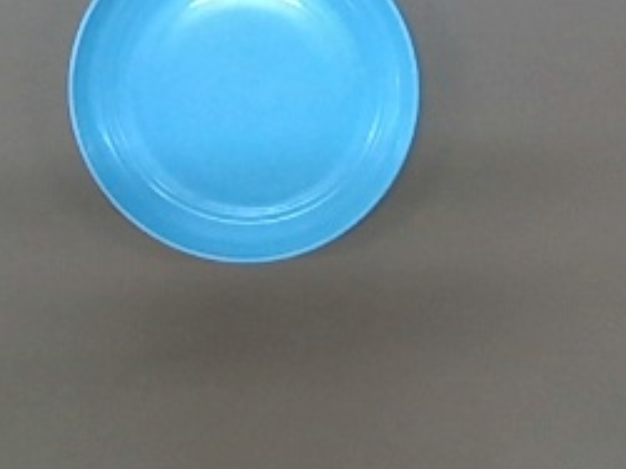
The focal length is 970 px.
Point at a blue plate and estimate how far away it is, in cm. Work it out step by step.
Pixel: (245, 91)
Opposite edges: (68, 91), (420, 91)
Size in pixels = 420 - 68 = 352 px
Real size ≈ 19.9 cm
Depth = focal length · real size / size in pixels = 970 · 19.9 / 352 = 54.8 cm
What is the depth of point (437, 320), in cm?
60.4
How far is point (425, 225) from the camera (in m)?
0.593
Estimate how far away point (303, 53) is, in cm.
56.5
